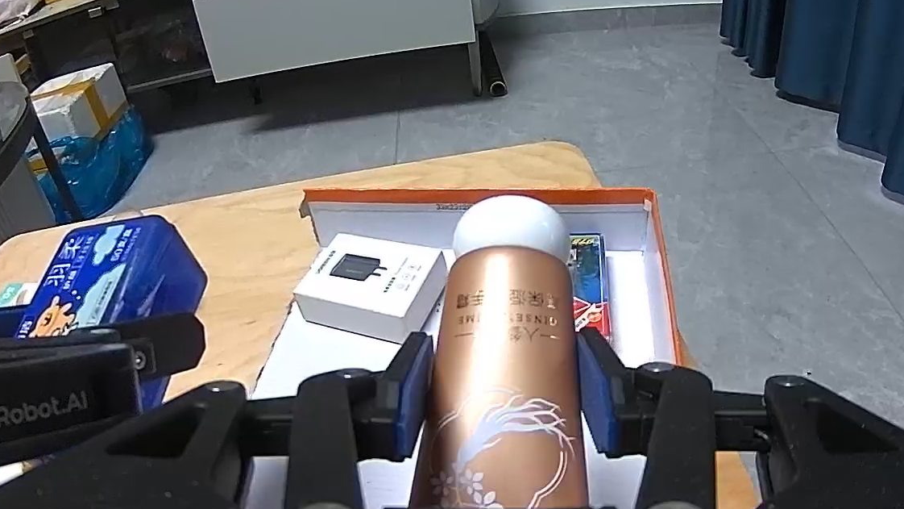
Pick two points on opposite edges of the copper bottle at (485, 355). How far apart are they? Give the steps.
True size ≈ 3.1 cm
Endpoints: (434, 360), (576, 348)
Size in the image = √((576 - 434)² + (360 - 348)²) = 143 px
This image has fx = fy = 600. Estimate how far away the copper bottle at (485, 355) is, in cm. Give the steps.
Distance from the camera = focal length · true size / size in the image = 600 · 3.1 / 143 = 13.0 cm
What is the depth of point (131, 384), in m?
0.105
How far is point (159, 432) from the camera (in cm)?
7.3
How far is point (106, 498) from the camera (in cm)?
5.1
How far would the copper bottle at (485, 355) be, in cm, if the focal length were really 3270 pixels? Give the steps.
Distance from the camera = focal length · true size / size in the image = 3270 · 3.1 / 143 = 70.9 cm
